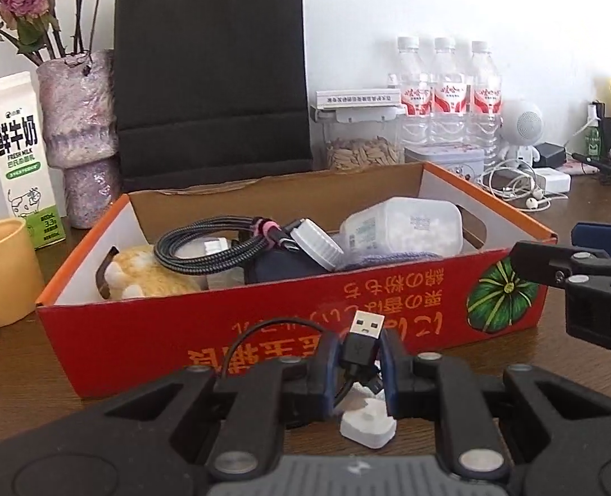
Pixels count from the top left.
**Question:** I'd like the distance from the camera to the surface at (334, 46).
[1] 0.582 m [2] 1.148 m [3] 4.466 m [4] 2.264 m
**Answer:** [1]

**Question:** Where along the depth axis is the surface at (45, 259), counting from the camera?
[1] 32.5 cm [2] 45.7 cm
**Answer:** [2]

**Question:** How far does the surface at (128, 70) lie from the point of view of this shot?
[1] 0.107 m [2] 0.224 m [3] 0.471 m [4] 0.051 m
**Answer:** [3]

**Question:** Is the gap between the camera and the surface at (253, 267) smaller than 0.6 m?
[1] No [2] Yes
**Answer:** [2]

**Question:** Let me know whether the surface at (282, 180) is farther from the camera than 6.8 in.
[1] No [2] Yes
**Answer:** [2]

